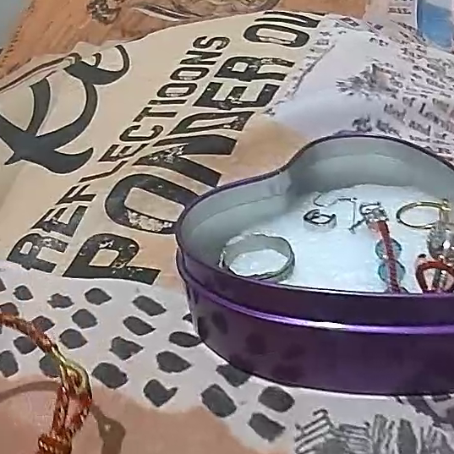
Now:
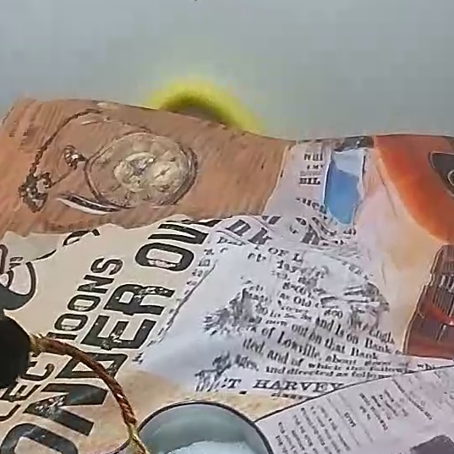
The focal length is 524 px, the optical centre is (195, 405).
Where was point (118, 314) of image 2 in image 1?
[233, 80]
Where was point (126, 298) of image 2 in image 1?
[240, 67]
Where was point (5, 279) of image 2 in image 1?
[92, 60]
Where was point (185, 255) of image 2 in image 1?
[299, 35]
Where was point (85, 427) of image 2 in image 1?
[211, 177]
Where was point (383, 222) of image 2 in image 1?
out of view
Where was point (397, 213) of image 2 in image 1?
out of view
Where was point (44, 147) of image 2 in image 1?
out of view
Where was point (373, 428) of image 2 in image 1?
out of view
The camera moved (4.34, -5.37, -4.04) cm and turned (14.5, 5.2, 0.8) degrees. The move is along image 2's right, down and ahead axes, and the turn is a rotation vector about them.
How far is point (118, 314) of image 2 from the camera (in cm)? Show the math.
In image 1: (233, 80)
Lens distortion: too large to triangulate
Depth by eye ≈ 32.9 cm
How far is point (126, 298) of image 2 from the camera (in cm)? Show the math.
In image 1: (240, 67)
Lens distortion: too large to triangulate
Depth by eye ≈ 33.8 cm
